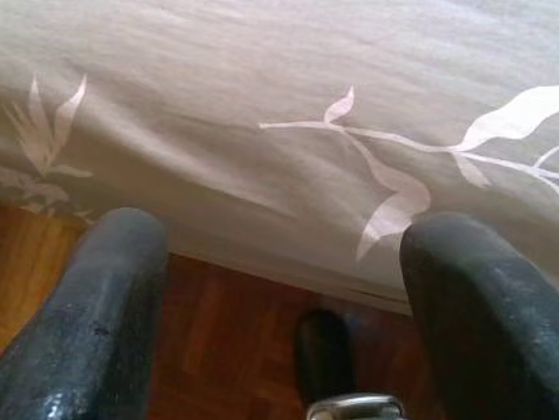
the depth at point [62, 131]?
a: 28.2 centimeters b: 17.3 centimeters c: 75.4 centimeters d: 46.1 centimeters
a
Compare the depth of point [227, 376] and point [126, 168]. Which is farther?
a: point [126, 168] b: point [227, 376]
b
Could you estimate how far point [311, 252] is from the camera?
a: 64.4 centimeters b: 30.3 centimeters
b
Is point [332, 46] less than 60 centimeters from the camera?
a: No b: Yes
b
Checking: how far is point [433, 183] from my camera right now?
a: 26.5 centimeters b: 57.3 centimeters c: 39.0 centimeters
a
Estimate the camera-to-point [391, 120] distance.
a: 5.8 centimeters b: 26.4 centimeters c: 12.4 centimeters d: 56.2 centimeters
b
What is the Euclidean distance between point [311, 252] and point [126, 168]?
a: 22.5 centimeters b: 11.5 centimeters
b
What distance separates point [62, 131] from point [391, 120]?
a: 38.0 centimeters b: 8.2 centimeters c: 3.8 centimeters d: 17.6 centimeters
d
